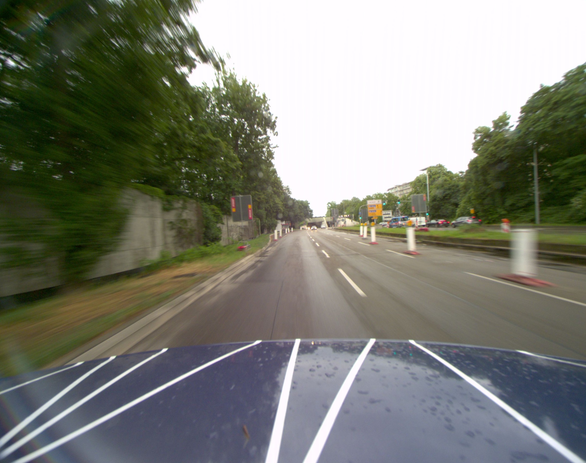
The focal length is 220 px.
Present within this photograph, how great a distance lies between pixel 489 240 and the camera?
436 inches

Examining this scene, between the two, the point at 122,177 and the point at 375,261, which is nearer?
the point at 122,177

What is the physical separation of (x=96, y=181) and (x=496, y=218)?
4462 cm

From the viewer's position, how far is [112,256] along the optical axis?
607 centimetres

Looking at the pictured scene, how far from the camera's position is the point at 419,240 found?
16691mm

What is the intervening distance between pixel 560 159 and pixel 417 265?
37.0 m

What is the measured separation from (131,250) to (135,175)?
5.30m

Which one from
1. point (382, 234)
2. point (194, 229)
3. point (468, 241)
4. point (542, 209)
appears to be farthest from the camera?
point (542, 209)

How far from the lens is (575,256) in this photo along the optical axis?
7.16 meters

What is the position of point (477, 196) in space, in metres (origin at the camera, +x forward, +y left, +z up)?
(34.84, -29.78, 5.56)

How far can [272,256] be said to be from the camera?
12875 mm

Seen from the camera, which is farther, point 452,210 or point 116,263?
point 452,210

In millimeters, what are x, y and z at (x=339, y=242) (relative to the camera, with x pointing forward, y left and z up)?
(20406, -4369, -1009)

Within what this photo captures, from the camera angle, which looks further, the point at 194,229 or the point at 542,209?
the point at 542,209

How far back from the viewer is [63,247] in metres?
4.79

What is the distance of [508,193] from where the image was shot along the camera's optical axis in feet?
106

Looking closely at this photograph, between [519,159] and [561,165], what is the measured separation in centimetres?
452

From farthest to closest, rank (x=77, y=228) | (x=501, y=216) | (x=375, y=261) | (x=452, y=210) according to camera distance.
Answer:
(x=452, y=210), (x=501, y=216), (x=375, y=261), (x=77, y=228)

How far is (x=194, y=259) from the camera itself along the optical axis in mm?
10835

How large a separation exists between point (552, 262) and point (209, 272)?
39.6 feet

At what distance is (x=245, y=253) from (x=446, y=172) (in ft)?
252

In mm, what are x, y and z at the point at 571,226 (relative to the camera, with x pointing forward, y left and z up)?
(22023, -28692, 485)

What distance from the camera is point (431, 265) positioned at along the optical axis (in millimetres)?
8235
